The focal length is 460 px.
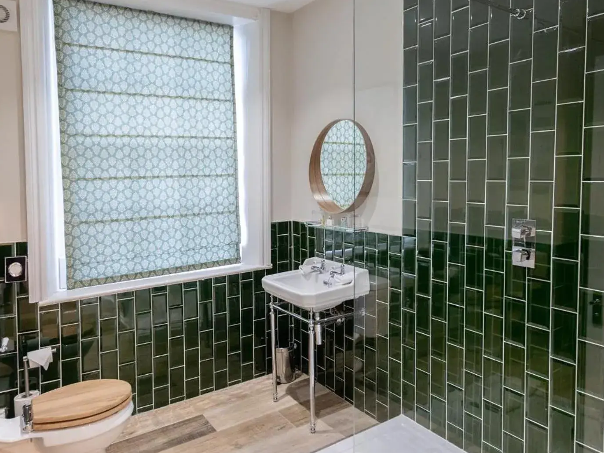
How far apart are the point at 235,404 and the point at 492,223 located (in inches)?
72.3

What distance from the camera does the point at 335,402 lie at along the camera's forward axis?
2884mm

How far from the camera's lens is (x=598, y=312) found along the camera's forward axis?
70.3 inches

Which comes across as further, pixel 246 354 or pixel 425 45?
pixel 246 354

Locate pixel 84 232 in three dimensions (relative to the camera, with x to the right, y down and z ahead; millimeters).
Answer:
(-1248, 37, 2523)

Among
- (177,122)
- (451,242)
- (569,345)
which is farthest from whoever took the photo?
(177,122)

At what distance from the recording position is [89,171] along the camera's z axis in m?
2.52

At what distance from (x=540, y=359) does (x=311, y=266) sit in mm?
1396

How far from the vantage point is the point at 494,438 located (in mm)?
2118

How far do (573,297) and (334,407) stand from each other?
1.55 m

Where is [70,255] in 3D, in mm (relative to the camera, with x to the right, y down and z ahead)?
(-1313, 166, 2485)

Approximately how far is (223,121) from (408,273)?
5.09 feet

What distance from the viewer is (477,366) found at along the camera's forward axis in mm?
2188

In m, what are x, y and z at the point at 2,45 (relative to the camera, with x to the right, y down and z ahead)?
(-1.49, -0.90, 2.17)

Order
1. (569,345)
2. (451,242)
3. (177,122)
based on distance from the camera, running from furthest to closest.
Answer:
(177,122) > (451,242) > (569,345)

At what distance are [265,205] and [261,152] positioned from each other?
0.36 meters

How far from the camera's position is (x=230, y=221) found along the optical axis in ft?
10.2

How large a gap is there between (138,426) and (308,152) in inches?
79.2

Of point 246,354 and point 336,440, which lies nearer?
point 336,440

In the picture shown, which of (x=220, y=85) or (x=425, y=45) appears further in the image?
(x=220, y=85)

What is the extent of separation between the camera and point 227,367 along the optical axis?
119 inches

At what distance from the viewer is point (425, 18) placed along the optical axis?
7.49 feet

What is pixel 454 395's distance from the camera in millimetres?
2278
